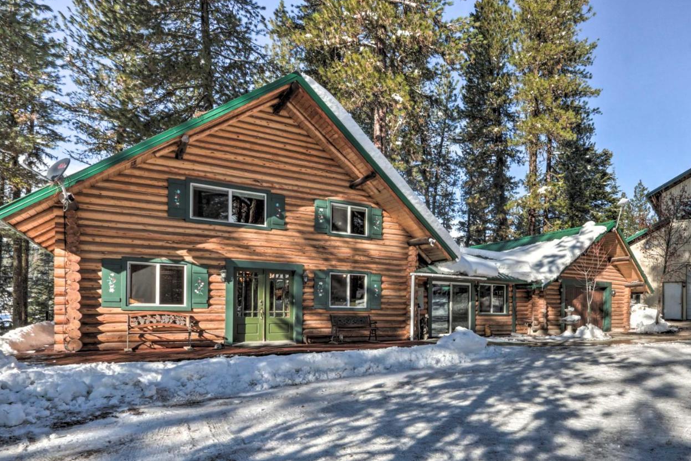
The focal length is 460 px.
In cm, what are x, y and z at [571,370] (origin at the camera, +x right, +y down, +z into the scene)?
(444, 276, 914)

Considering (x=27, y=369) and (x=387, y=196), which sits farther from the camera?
(x=387, y=196)

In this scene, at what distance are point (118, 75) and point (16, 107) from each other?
13.6ft

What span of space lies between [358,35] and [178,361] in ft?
48.7

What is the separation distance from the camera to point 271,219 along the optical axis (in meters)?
12.7

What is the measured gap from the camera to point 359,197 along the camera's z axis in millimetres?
14386

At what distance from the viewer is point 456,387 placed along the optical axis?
773cm

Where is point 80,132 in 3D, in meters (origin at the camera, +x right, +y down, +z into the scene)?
(-11.23, -4.13, 19.63)

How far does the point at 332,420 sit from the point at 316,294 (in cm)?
763

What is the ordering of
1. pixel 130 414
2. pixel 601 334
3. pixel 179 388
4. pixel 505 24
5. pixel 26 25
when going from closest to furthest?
pixel 130 414, pixel 179 388, pixel 26 25, pixel 601 334, pixel 505 24

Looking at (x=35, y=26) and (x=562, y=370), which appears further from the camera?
(x=35, y=26)

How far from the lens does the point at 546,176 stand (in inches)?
1114

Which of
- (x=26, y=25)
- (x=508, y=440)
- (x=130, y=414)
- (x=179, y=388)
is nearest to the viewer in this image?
(x=508, y=440)

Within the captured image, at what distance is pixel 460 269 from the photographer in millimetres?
17005

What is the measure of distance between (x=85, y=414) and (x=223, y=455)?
9.18ft

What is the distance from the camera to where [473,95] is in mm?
29782

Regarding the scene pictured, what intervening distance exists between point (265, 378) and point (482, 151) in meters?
25.4

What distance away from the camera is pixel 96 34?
1674 centimetres

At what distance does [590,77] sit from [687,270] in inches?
486

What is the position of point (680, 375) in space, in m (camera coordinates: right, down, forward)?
(6.07, 2.62, 8.44)

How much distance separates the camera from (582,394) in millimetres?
7057

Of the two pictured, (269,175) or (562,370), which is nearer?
(562,370)

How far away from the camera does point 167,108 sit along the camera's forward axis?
1921cm
